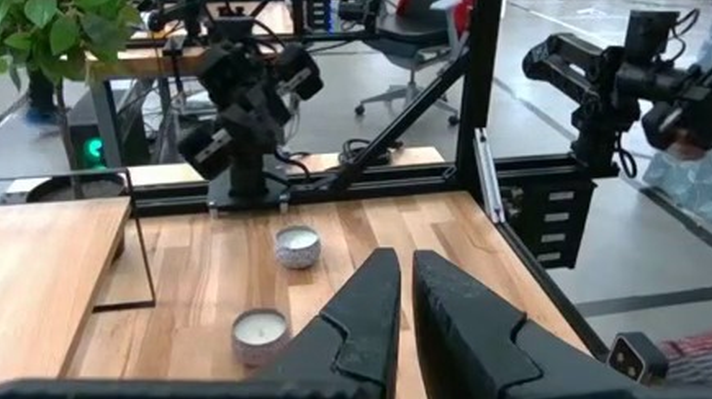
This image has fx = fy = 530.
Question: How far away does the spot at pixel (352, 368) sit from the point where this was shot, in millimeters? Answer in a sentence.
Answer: The spot at pixel (352, 368) appears at a camera distance of 61 mm.

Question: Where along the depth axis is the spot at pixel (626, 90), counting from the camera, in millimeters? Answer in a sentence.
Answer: From the lens, the spot at pixel (626, 90) is about 811 mm away.

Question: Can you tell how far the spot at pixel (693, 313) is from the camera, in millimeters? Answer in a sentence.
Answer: Measured from the camera, the spot at pixel (693, 313) is 1803 mm away.

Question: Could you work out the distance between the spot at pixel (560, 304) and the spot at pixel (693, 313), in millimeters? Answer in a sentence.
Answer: Measured in 3D, the distance from the spot at pixel (560, 304) to the spot at pixel (693, 313) is 1468 mm.

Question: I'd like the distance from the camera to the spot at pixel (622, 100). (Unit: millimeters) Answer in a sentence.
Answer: The spot at pixel (622, 100) lies at roughly 860 mm from the camera.

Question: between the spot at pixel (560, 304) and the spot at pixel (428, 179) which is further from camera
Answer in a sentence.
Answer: Looking at the spot at pixel (560, 304) and the spot at pixel (428, 179), the one further back is the spot at pixel (428, 179).

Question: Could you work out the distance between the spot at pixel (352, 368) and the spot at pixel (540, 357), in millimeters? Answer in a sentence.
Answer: The spot at pixel (352, 368) and the spot at pixel (540, 357) are 23 mm apart.

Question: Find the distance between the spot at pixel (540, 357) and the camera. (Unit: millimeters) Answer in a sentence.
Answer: Along the camera's viewing axis, the spot at pixel (540, 357) is 64 mm out.

